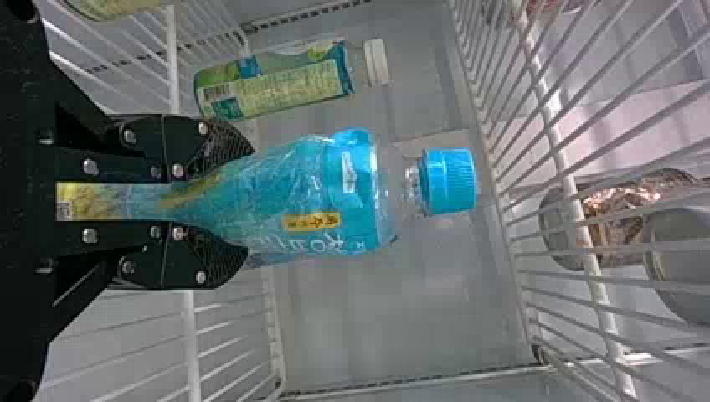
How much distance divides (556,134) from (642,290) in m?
0.279

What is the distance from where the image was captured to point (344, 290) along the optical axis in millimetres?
437

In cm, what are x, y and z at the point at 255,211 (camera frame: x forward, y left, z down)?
(14.2, 4.1, 0.5)

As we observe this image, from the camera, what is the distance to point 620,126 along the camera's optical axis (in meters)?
0.411

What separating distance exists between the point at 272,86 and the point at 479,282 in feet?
1.006

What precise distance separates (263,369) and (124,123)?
0.354 m

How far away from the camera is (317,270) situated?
0.446 metres

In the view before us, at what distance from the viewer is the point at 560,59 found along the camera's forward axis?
18.03 inches

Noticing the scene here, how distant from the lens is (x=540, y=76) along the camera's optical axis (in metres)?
0.247

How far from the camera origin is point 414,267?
1.416 feet

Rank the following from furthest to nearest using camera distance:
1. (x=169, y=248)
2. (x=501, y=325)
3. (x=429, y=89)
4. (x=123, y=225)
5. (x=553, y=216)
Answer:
(x=429, y=89) > (x=501, y=325) > (x=553, y=216) > (x=169, y=248) > (x=123, y=225)

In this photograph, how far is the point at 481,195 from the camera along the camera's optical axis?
0.431 m

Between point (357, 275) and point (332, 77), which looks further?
point (357, 275)

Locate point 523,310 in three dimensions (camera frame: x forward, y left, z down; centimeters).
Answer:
(38.9, -17.5, 12.0)

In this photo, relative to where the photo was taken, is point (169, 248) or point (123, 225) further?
point (169, 248)

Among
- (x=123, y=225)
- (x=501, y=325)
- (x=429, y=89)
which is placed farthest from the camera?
(x=429, y=89)

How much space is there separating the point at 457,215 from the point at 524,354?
0.167m

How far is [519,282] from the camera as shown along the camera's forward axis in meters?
0.397

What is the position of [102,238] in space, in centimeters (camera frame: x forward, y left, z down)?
(11.0, 7.9, 1.2)

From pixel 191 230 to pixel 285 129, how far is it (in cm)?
35.3

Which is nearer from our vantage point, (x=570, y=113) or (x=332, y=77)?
(x=332, y=77)

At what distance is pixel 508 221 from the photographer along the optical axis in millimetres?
395
